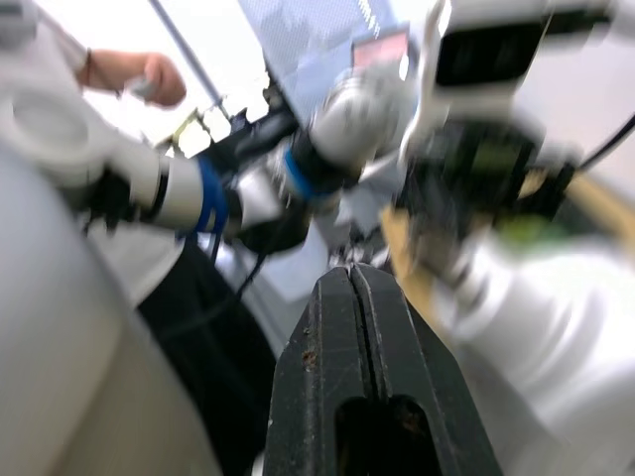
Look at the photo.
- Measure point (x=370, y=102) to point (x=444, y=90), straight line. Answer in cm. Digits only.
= 11.7
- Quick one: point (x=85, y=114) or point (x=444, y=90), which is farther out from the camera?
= point (x=85, y=114)
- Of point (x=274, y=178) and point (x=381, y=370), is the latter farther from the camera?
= no
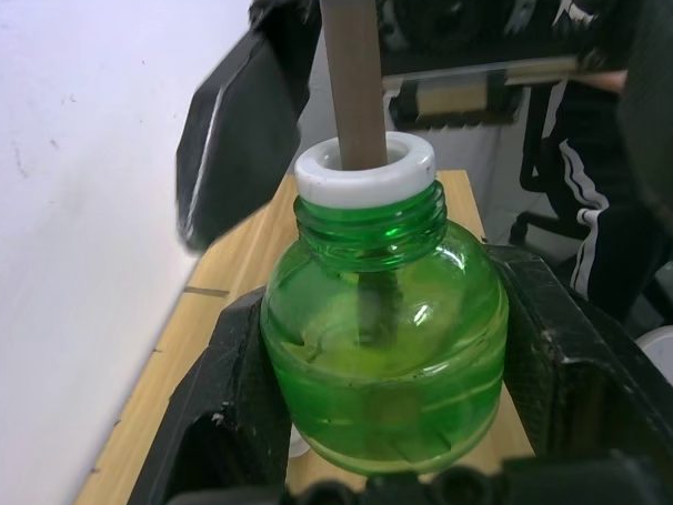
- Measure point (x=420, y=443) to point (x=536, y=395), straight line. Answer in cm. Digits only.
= 2.0
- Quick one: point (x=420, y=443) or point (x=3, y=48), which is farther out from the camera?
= point (x=3, y=48)
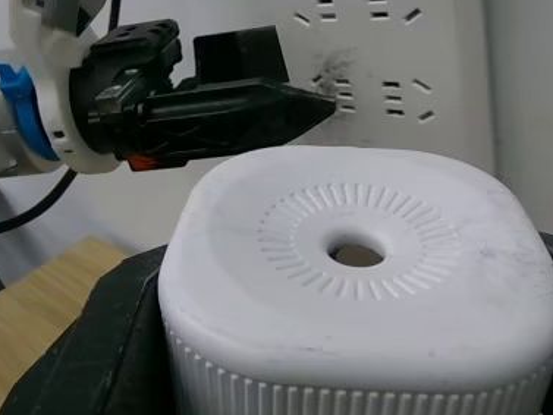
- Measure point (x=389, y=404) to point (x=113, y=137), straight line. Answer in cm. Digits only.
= 21.4
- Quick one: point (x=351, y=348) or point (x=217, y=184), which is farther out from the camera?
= point (x=217, y=184)
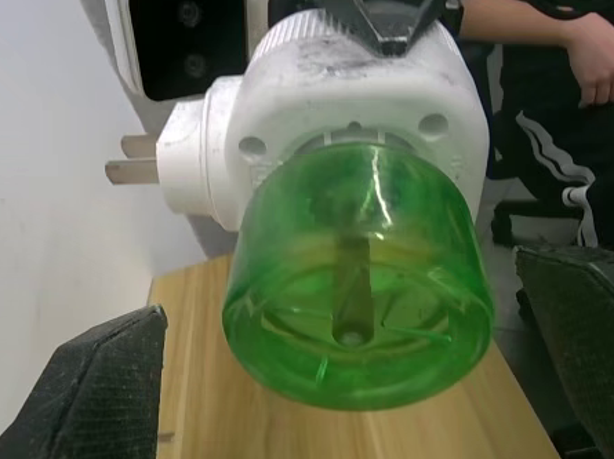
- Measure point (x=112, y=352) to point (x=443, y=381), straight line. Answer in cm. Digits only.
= 5.7
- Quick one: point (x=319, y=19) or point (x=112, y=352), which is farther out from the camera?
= point (x=319, y=19)
